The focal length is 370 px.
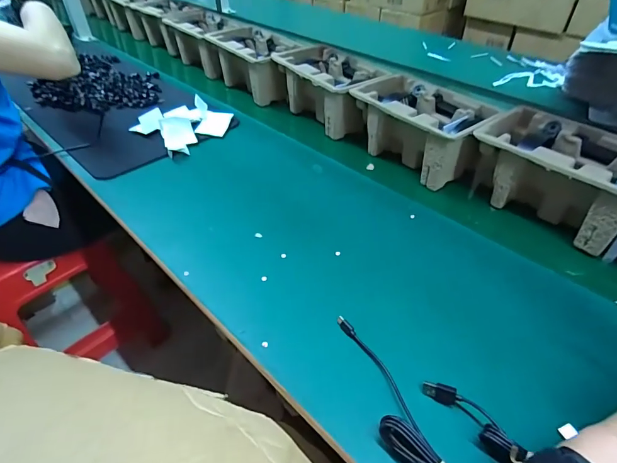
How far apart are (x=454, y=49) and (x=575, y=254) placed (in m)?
0.868

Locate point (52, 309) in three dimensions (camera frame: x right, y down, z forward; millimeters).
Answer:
(-899, 273, 1316)

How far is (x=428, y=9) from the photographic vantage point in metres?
1.901

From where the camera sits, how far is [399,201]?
59.7cm

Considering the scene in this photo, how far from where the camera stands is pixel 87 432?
364 mm

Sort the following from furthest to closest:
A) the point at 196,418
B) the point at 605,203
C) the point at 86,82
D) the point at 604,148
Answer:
the point at 86,82 → the point at 604,148 → the point at 605,203 → the point at 196,418

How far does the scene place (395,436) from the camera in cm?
32.2

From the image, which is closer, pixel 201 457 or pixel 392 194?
pixel 201 457

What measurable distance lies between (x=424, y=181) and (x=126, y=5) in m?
1.107

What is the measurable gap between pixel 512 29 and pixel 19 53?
207.0 cm

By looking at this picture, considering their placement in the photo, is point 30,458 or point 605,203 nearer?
point 30,458

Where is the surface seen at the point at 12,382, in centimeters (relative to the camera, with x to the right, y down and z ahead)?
(-33.6, 17.1, 42.6)

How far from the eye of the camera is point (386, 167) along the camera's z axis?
0.676 metres

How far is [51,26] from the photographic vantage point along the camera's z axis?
0.628m

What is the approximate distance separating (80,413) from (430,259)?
0.442 metres

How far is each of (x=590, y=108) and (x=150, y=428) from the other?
1.010 meters

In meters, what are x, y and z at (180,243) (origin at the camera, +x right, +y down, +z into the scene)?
(-0.177, 0.017, 0.518)

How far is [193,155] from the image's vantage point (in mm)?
698

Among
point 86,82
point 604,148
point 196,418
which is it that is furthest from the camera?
point 86,82

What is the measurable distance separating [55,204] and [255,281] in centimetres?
59.9

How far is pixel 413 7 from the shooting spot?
6.177 feet

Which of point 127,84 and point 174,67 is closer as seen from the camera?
point 127,84

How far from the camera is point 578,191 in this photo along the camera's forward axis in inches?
19.81
